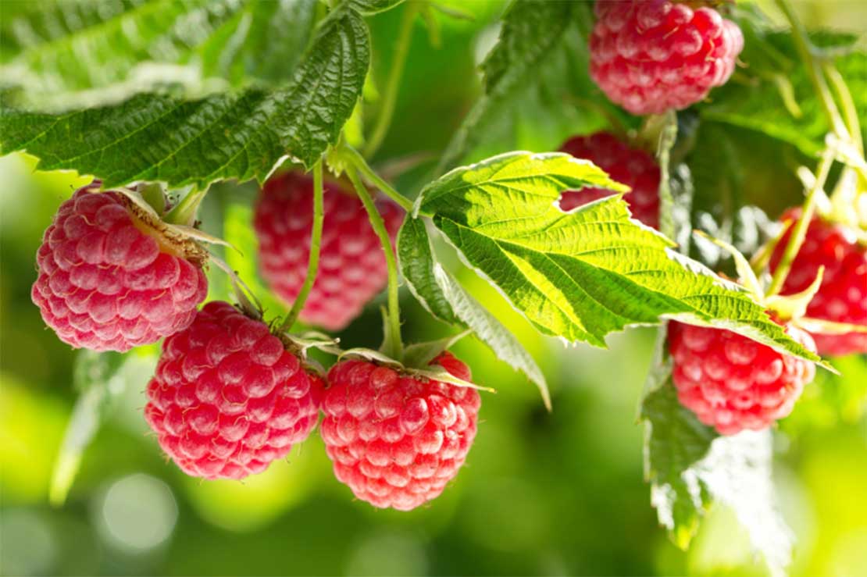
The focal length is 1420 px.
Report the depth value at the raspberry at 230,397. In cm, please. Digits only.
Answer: 18.0
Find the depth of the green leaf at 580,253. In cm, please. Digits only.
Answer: 17.4
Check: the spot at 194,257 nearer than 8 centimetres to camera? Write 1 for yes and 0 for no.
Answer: 0
